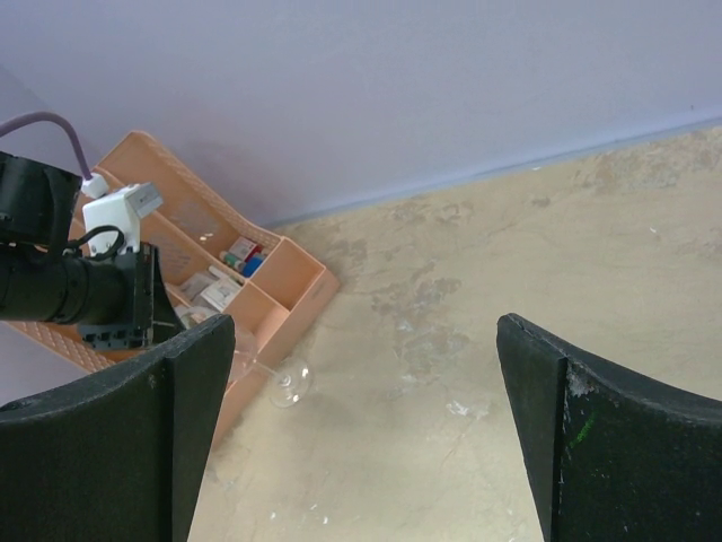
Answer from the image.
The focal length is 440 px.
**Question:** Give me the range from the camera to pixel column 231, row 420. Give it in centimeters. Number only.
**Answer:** 60.2

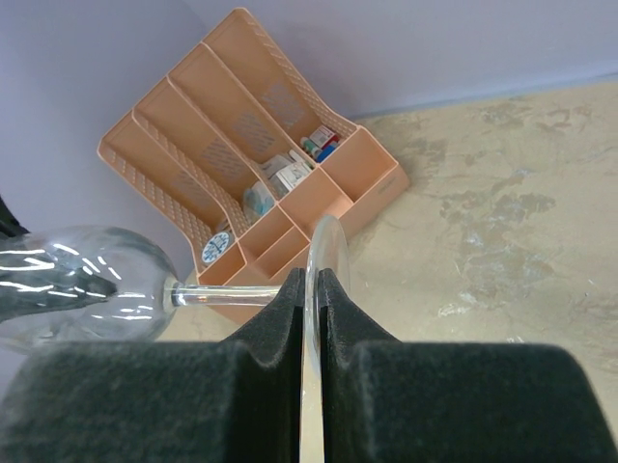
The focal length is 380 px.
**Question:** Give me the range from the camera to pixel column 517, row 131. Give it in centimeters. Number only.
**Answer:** 48.1

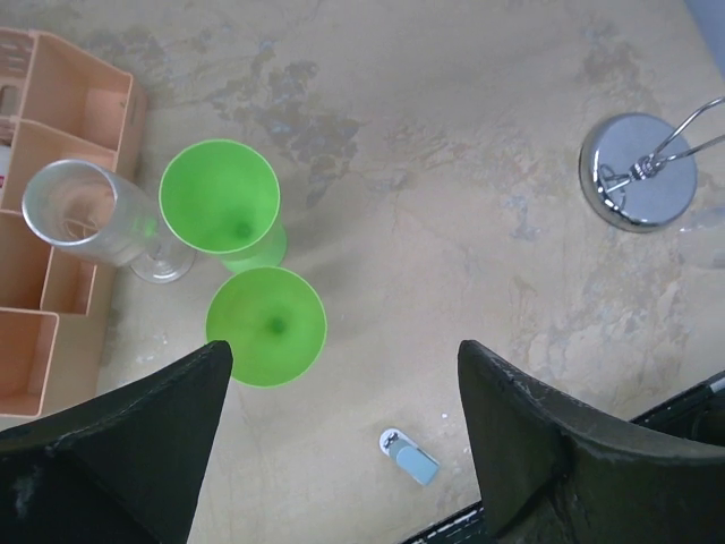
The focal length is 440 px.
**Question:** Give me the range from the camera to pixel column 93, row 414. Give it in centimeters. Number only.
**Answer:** 8.3

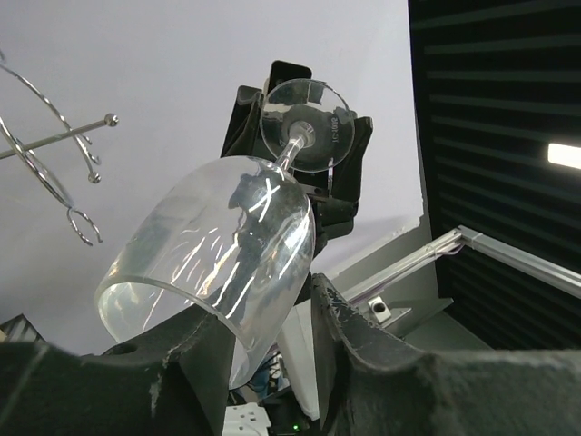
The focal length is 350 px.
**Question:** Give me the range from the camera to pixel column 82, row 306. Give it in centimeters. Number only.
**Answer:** 64.2

